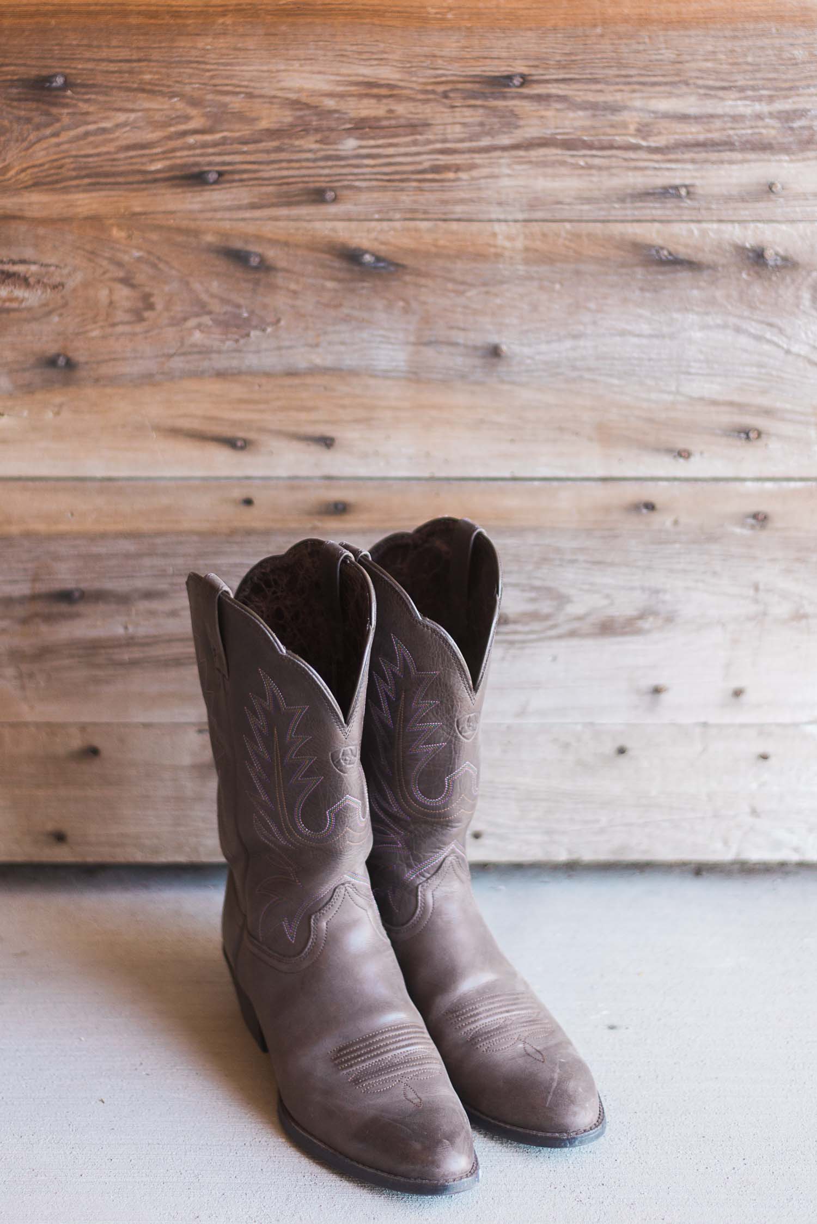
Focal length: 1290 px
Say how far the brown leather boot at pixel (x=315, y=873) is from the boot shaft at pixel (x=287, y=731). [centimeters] 7.5 centimeters
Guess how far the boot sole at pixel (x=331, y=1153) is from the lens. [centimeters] 60.9 centimeters
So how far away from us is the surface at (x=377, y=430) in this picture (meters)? 0.774 meters
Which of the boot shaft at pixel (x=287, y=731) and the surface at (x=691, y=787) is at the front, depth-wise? The boot shaft at pixel (x=287, y=731)
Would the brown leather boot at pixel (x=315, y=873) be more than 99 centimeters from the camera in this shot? Nope
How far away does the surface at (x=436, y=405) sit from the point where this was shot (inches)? 30.4 inches
